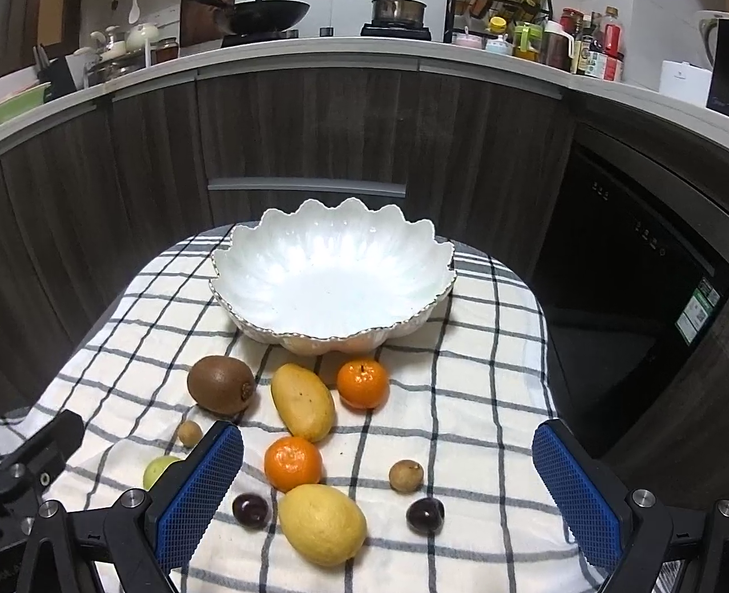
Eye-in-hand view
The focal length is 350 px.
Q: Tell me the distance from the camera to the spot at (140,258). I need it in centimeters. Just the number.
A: 117.0
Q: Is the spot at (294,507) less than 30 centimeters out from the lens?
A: yes
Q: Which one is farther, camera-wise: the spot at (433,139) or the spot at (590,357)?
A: spot at (433,139)
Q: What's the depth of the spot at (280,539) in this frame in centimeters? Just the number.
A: 21.2
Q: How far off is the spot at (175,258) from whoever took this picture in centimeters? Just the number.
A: 51.7
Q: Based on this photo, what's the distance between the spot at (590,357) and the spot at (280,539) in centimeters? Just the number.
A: 64.9
